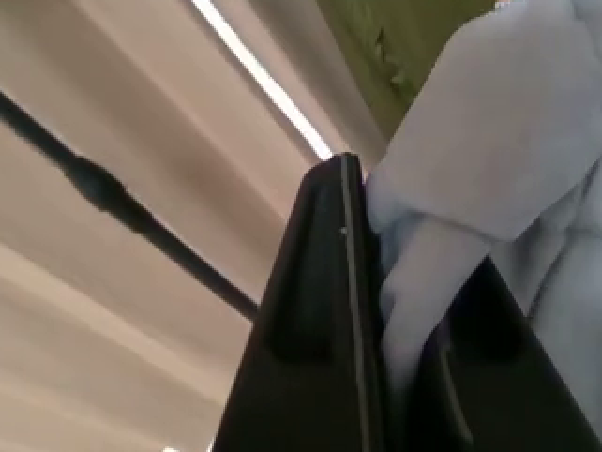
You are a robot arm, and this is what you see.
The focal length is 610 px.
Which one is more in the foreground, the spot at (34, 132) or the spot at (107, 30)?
The spot at (34, 132).
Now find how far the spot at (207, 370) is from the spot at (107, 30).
About 676 mm.
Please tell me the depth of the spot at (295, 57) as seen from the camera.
About 697 mm.
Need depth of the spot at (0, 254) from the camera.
About 791 mm.
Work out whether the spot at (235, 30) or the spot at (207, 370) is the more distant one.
The spot at (207, 370).
